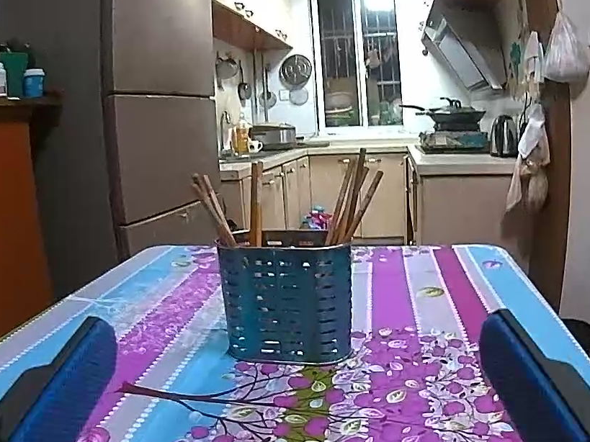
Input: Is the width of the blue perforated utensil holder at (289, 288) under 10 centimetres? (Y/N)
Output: N
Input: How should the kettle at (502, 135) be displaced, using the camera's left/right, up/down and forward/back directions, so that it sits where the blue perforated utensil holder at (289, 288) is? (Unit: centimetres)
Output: Left: 100.8 centimetres, down: 39.9 centimetres, back: 153.6 centimetres
